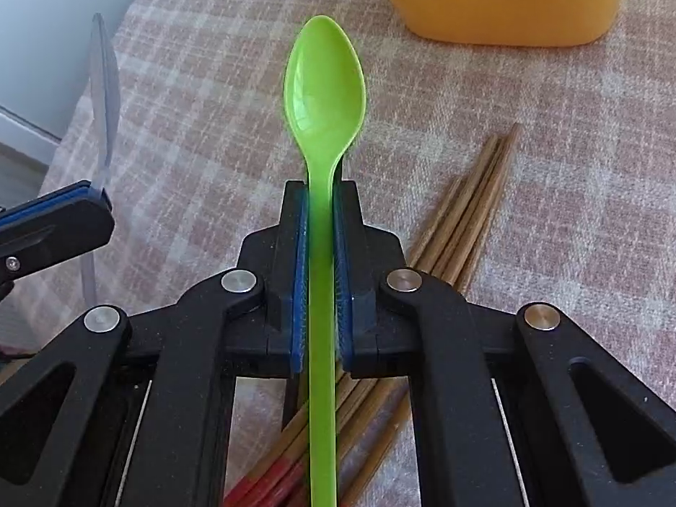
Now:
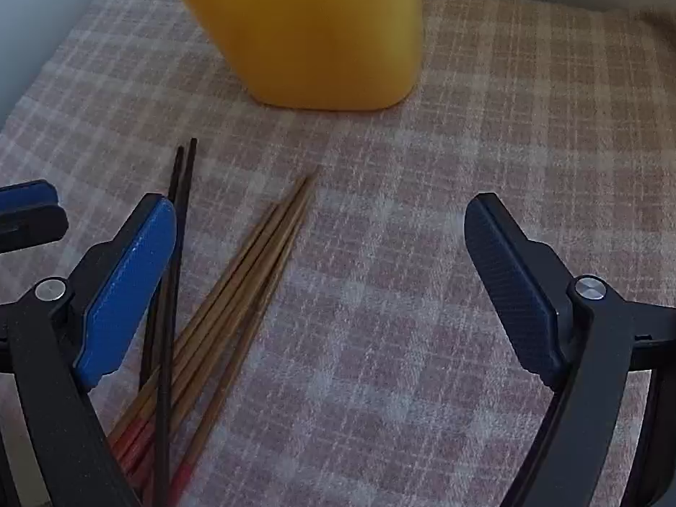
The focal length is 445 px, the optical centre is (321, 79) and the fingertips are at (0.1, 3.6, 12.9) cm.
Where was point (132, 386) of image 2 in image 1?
[273, 416]
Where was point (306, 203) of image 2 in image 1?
[503, 175]
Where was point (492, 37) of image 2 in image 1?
out of view
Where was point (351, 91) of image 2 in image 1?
[548, 19]
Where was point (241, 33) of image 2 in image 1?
out of view
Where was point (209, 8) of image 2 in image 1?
out of view
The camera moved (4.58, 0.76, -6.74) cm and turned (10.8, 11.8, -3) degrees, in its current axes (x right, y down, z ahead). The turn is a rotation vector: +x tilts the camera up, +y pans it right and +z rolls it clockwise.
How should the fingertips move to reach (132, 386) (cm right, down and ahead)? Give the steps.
Same point in image 1: (273, 416)
Lens distortion: noticeable, but triangulation still works here
Without the rotation = (273, 416) rotated by (-10.8, -11.8, 3) degrees = (132, 592)
Shift in y = 592 - 386 = 206 px
Pixels from centre = 592 - 79 = 513 px
Depth = (focal length · move down - pixels from centre · move ahead) / shift = (445 · 0.76 - 513 · (-6.74)) / 206 = (338.2 - (-3457.62)) / 206 = 3795.82 / 206 = 18.4 cm
Right of the camera ≈ -10.4 cm
Down from the camera ≈ 16.8 cm
Offset = (right, down, depth) - fingertips = (-10.4, 16.8, 18.4) - (0.1, 3.6, 12.9) = (-10.5, 13.2, 5.5) cm
If I closed now, would that point be between the fingertips? no
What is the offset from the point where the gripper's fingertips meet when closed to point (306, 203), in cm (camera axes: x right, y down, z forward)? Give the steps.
Same point in image 1: (503, 175)
Lens distortion: too large to triangulate
Estimated depth ≈ 24.4 cm
Right of the camera ≈ -0.9 cm
Down from the camera ≈ 7.0 cm
Offset = (right, down, depth) - fingertips = (-0.9, 7.0, 24.4) - (0.1, 3.6, 12.9) = (-1.0, 3.4, 11.5) cm
If I closed now, would that point be between the fingertips? no
